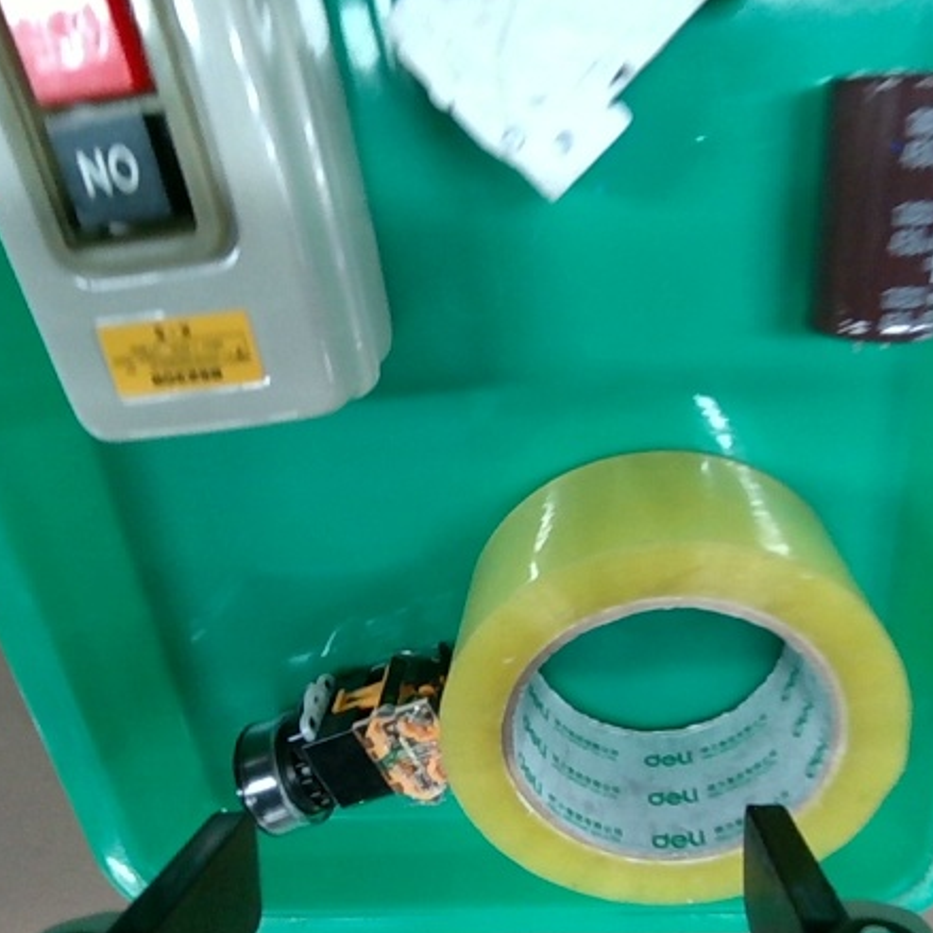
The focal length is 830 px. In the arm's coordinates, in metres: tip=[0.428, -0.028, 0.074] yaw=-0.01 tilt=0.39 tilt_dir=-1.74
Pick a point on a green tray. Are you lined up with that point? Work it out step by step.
Green tray: pixel (509, 396)
Spot straight below the gripper: (521, 713)
Offset right in the image ~ -0.006 m
Offset up in the image ~ 0.061 m
Image right, in the arm's axes = (cos(yaw), sin(yaw)) = (cos(-0.01), sin(-0.01)) = (1.000, -0.010)
Image up, in the arm's axes = (-sin(yaw), cos(yaw)) = (0.010, 1.000)
Move = offset right * image right + offset up * image up = -0.006 * (1.000, -0.010) + 0.061 * (0.010, 1.000) = (-0.005, 0.061) m
Goal = tip + move = (0.428, -0.028) + (-0.005, 0.061) = (0.423, 0.033) m
Length of the move = sqrt((-0.005)**2 + 0.061**2) = 0.061 m
Lined up (within 0.02 m)? 0.061 >= 0.02, so no
